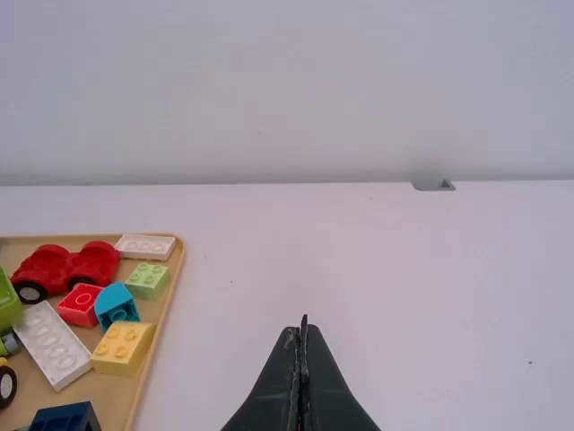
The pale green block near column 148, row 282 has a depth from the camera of 34.6 centimeters.
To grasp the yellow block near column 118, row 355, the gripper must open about 3.7 centimeters.
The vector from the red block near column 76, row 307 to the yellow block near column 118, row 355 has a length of 7.3 centimeters.
